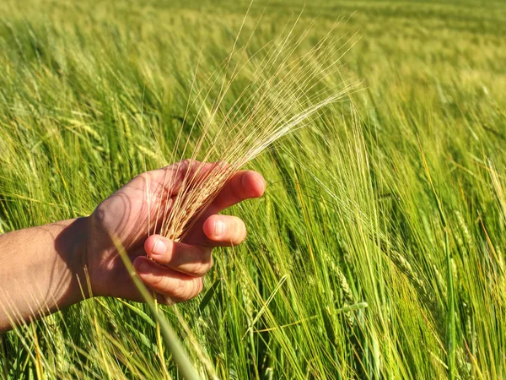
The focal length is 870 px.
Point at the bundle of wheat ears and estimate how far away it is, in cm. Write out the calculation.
Pixel: (250, 115)
Edge pixels: (152, 230), (337, 24)
Span in the image = sqrt((337 - 152)^2 + (230 - 24)^2) = 277 px
Physical span: about 21.0 cm
Distance from the camera = focal length * physical span / span in the image = 870 * 21.0 / 277 = 66.0 cm
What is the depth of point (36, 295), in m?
0.68
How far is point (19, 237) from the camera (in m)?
0.68
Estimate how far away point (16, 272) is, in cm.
68.3
